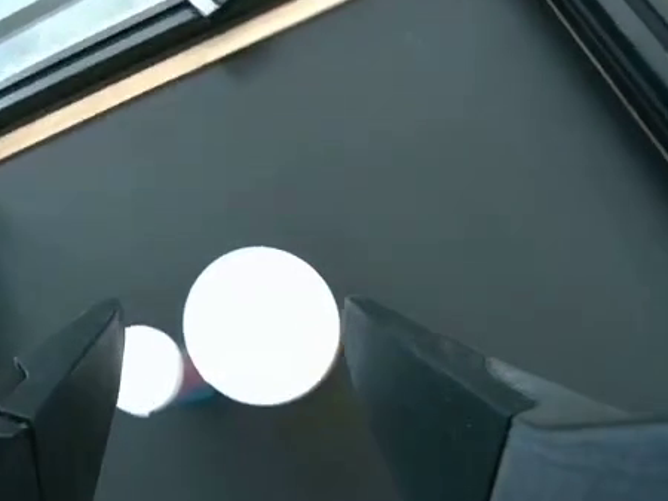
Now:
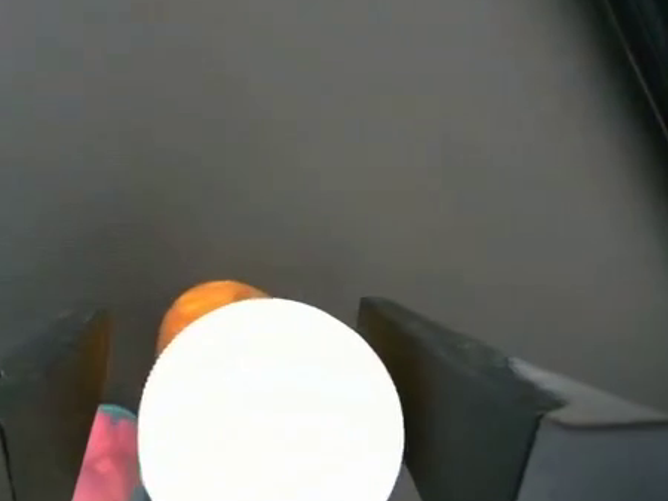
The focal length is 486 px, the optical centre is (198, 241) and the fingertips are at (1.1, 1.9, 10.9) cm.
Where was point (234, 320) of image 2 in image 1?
[234, 263]
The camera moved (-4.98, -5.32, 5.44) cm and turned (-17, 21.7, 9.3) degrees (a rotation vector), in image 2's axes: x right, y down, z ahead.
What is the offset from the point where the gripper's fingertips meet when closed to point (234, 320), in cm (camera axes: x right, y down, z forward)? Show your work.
In image 1: (234, 263)
Lens distortion: small
Corrected for the turn = (234, 263) rotated by (17, -21.7, -9.3) degrees = (33, 122)
Parallax in x = 33 - 234 = -201 px
Pixels from centre = 33 - 198 = -165 px
Depth = (focal length · move right - pixels from centre · move ahead) / parallax = (486 · (-4.98) - (-165) · 5.44) / (-201) = (-2420.28 - (-897.6)) / (-201) = -1522.68 / (-201) = 7.6 cm
Right of the camera = (x - centre x) · depth / focal length = (234 - 198) · 7.6 / 486 = 0.6 cm
Down from the camera = (y - centre y) · depth / focal length = (320 - 241) · 7.6 / 486 = 1.2 cm
From the fingertips = (right, down, depth) - fingertips = (0.6, 1.2, 7.6) - (1.1, 1.9, 10.9) = (-0.5, -0.7, -3.3) cm
Is that point where the fingertips would close? maybe
